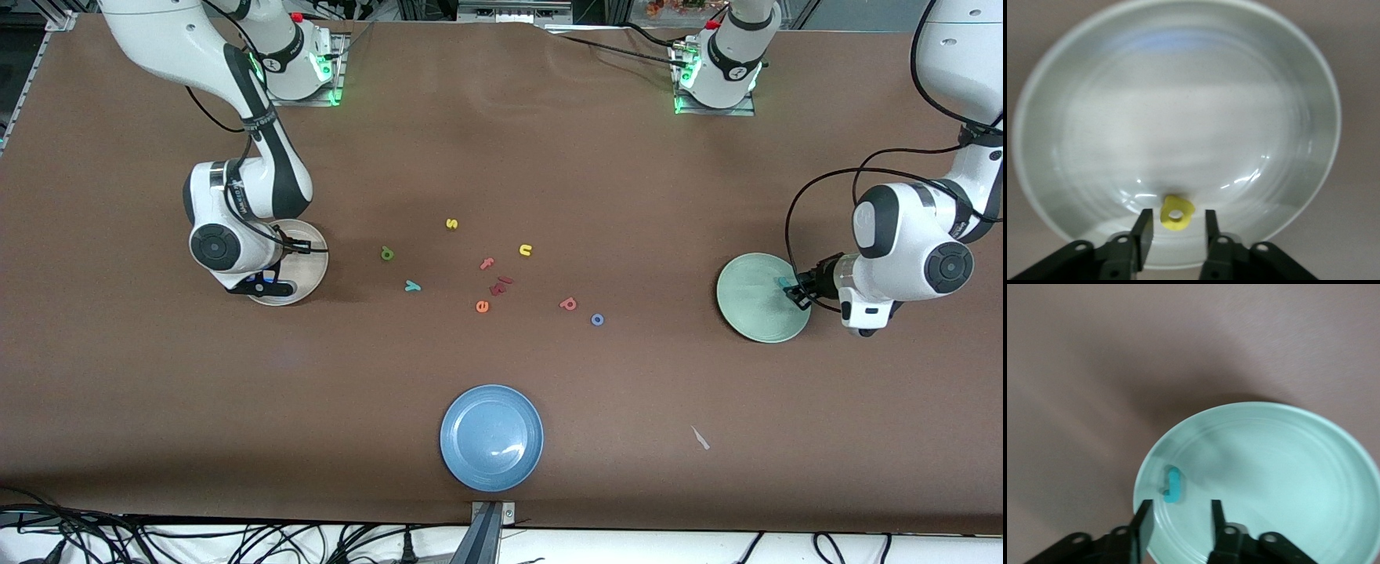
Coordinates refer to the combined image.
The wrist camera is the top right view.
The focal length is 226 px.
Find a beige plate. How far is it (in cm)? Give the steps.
Pixel: (1182, 105)
Opposite edges: (1012, 134), (1340, 134)
Span in the image = 1340 − 1012 = 328 px
Physical span ≈ 18.9 cm
Depth = focal length × physical span ÷ span in the image = 226 × 18.9 ÷ 328 = 13.0 cm
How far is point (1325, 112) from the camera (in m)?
0.14
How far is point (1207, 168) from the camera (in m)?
0.17
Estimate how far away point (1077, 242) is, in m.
0.11
